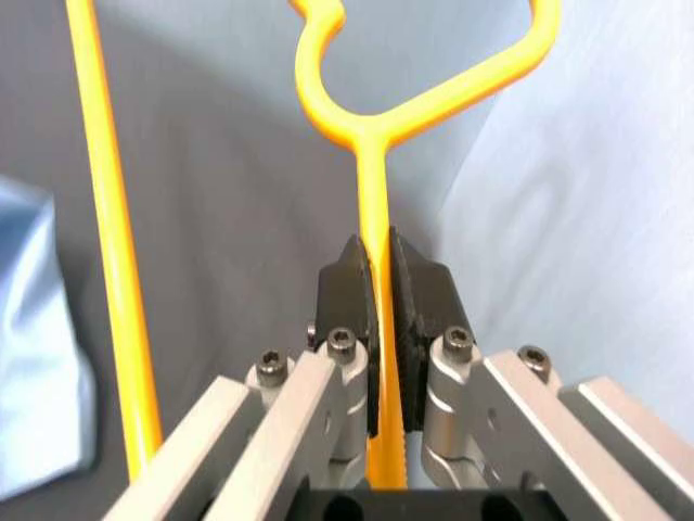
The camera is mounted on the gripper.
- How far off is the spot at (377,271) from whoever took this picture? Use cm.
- ~13.0 cm.
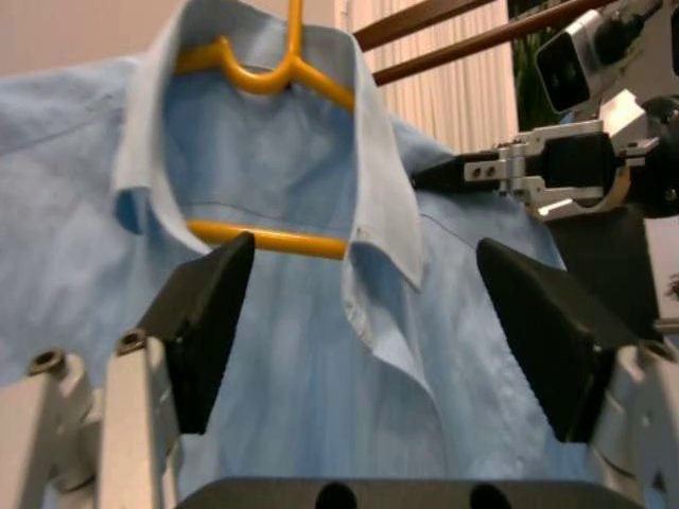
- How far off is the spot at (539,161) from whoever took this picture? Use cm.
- ~26.4 cm.
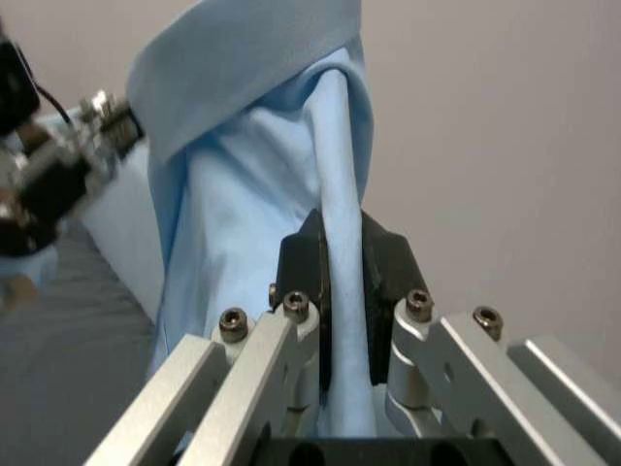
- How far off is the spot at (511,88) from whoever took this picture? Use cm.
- ~51.5 cm.
